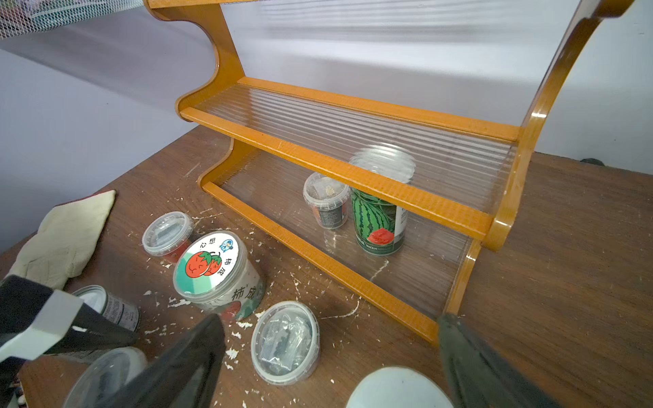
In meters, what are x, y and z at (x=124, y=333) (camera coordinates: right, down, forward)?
(-0.232, 0.144, 0.260)

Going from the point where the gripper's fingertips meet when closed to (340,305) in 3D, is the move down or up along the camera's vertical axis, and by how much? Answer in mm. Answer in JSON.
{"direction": "down", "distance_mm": 81}

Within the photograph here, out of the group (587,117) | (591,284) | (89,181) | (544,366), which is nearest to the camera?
(544,366)

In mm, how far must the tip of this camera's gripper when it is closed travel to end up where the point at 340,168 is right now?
161

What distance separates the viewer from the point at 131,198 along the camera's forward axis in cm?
52.0

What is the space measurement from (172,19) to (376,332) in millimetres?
482

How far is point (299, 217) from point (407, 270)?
0.195 metres

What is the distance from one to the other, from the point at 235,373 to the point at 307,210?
238 millimetres

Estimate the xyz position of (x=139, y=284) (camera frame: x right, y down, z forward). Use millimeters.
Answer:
(-306, 130, 370)

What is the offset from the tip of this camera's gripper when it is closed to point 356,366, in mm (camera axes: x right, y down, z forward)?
(31, 127, 163)

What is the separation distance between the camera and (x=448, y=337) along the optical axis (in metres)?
0.087

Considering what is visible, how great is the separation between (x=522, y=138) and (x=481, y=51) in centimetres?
29.2

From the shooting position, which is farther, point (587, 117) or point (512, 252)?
point (587, 117)

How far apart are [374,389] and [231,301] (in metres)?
0.185

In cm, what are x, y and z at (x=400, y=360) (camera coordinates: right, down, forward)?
(8.1, 16.9, 25.6)

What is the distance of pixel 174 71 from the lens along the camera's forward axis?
2.187 feet

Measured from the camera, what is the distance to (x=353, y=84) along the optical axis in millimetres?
567

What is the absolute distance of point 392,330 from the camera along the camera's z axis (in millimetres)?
275

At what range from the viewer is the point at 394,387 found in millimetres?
164

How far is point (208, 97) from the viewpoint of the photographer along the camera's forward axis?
42.0 cm

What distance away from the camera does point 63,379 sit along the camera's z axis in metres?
0.294

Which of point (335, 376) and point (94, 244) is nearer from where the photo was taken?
point (335, 376)

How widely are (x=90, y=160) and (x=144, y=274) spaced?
407 millimetres

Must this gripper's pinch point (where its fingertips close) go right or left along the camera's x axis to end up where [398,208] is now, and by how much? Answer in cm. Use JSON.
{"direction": "right", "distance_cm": 7.7}

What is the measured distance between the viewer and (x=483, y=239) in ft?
0.549

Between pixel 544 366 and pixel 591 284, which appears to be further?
pixel 591 284

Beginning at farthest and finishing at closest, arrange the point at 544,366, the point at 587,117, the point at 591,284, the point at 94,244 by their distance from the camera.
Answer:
the point at 94,244 → the point at 587,117 → the point at 591,284 → the point at 544,366
